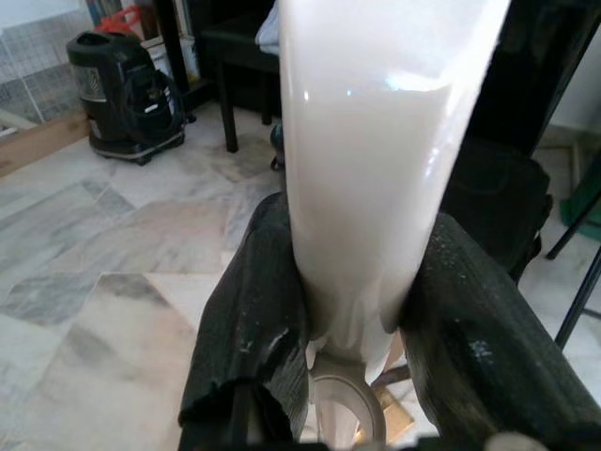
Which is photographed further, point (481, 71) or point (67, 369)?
point (67, 369)

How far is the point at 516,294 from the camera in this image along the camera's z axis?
67 mm

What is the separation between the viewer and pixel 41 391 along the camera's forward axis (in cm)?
81.8

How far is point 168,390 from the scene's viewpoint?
81.3 centimetres

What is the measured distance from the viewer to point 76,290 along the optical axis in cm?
97.9

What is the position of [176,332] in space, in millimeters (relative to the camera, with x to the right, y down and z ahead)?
(-295, 263, 895)

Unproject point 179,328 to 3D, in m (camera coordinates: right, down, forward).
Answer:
(-0.288, 0.255, 0.900)

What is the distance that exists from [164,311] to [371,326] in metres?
0.951

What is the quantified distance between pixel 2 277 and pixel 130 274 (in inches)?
13.47

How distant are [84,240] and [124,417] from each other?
546mm

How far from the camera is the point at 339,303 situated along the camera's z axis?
0.215ft

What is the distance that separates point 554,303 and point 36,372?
48.52 inches

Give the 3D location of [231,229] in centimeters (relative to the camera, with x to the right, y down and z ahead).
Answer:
(-20.8, 2.7, 113.2)

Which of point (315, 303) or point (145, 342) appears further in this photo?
point (145, 342)

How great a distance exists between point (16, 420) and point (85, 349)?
170 millimetres

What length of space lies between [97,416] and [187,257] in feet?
1.369

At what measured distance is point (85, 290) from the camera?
3.209ft

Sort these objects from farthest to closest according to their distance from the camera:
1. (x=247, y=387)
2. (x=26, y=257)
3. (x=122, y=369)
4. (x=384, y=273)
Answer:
(x=26, y=257) > (x=122, y=369) > (x=247, y=387) > (x=384, y=273)

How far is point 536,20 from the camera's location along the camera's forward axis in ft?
2.969

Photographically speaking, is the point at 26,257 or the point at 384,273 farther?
the point at 26,257

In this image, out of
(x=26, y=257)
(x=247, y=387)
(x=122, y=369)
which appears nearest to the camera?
(x=247, y=387)

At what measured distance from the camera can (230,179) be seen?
1310 mm

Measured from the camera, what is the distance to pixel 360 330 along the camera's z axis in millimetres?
71
